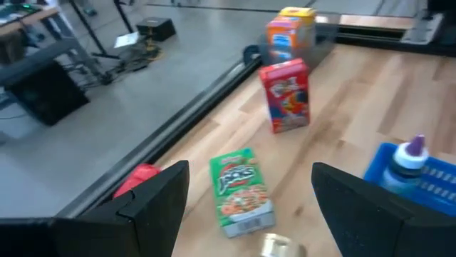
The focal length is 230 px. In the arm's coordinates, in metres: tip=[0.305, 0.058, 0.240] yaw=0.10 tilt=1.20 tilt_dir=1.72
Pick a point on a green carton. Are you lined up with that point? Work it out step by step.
Green carton: pixel (239, 187)
Spot straight below the gripper: below the image
Error right in the image ≈ -0.024 m
Error up in the image ≈ 0.130 m
Image right, in the arm's axes = (cos(yaw), sin(yaw)) = (cos(0.10), sin(0.10)) = (0.995, 0.100)
Image up, in the arm's axes = (-sin(yaw), cos(yaw)) = (-0.100, 0.995)
Move = error right × image right + error up × image up = -0.024 × (0.995, 0.100) + 0.130 × (-0.100, 0.995) = (-0.037, 0.127) m
New position = tip + move = (0.305, 0.058) + (-0.037, 0.127) = (0.268, 0.185) m
Distance to move = √((-0.037)² + 0.127²) = 0.132 m
Lined up (within 0.02 m)? 0.132 ≥ 0.02, so no
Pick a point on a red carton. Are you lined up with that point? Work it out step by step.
Red carton: pixel (286, 96)
Spot straight below the gripper: below the image
Error right in the image ≈ 0.068 m
Error up in the image ≈ 0.266 m
Image right, in the arm's axes = (cos(yaw), sin(yaw)) = (cos(0.10), sin(0.10)) = (0.995, 0.100)
Image up, in the arm's axes = (-sin(yaw), cos(yaw)) = (-0.100, 0.995)
Move = error right × image right + error up × image up = 0.068 × (0.995, 0.100) + 0.266 × (-0.100, 0.995) = (0.041, 0.271) m
New position = tip + move = (0.305, 0.058) + (0.041, 0.271) = (0.346, 0.329) m
Distance to move = √(0.041² + 0.271²) = 0.274 m
Lined up (within 0.02 m)? 0.274 ≥ 0.02, so no
